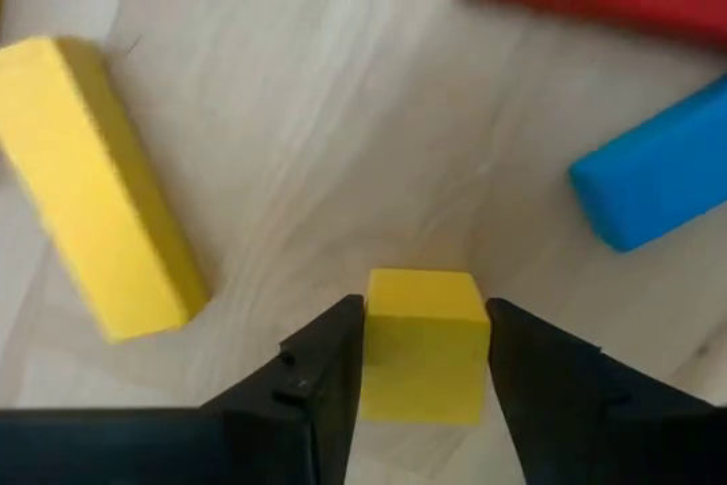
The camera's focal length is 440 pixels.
If the gripper were to line up with the blue bar at pixel (695, 154), would it shift left or right?
Answer: right
Which way should you move, and how far in each direction, so you point directly at the longer yellow bar at pixel (86, 182)?
Answer: left by 8.5 centimeters / up by 3.4 centimeters
Distance from the end of the fingers to the small yellow block, please.
Answer: about 0.9 centimeters
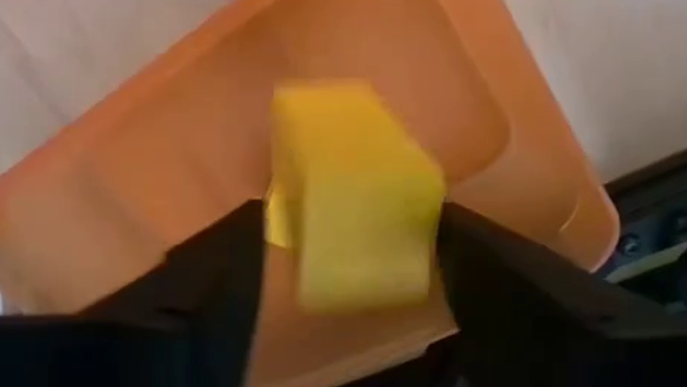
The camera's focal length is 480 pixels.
If the gripper were to line up with the orange tray at pixel (131, 206), would it shift left or right?
Answer: left
Which way should you move, and how far in each direction, so you point directly at the yellow block at pixel (353, 198)?
Answer: left by 0.2 centimeters / up by 0.9 centimeters
